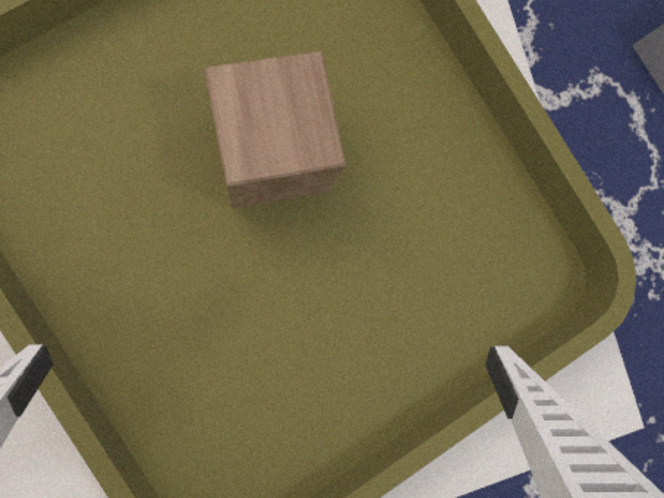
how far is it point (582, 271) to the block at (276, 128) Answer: 15.2 cm.
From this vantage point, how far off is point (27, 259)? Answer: 19.3 cm.
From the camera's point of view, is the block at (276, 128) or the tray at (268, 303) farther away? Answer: The tray.
